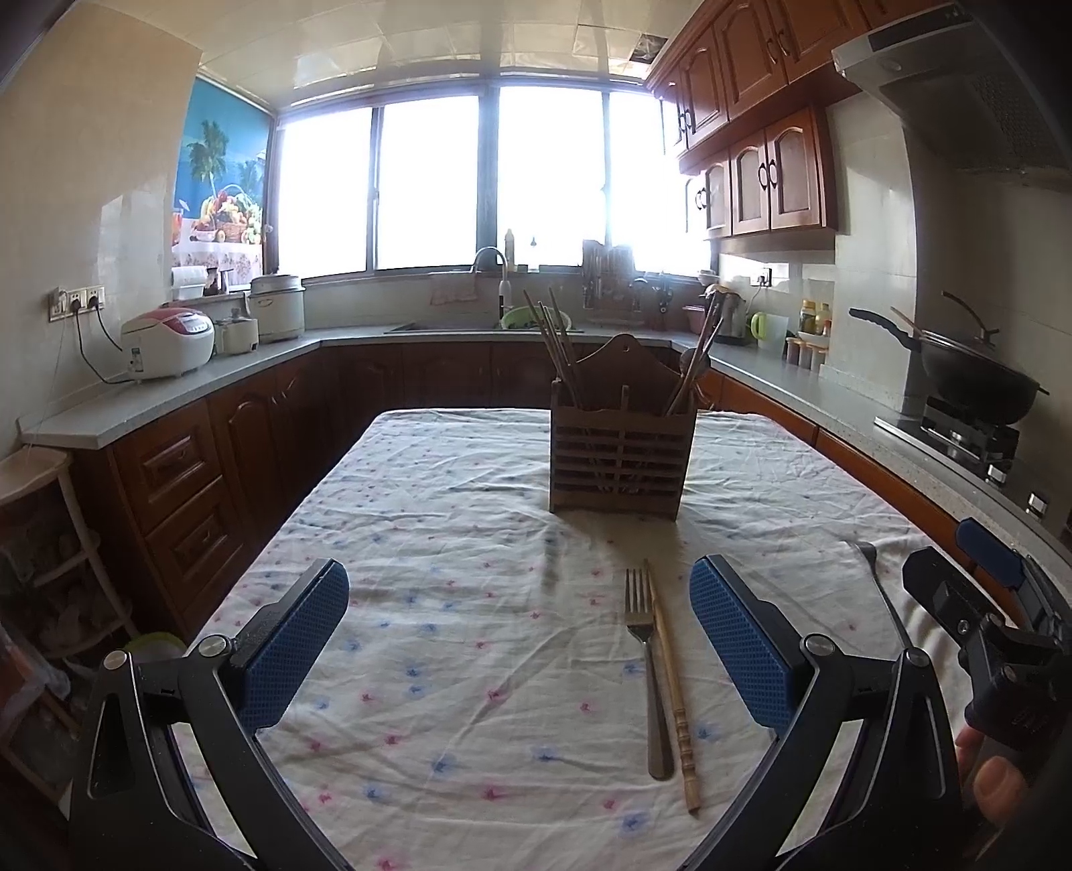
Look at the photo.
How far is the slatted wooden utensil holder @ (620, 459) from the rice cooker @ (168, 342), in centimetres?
125.7 cm
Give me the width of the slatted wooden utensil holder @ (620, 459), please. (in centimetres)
14.5 cm
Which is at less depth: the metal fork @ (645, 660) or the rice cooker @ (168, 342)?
the metal fork
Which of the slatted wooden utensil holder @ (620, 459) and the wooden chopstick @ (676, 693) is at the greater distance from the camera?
the slatted wooden utensil holder
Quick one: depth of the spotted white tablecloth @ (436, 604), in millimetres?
302 mm
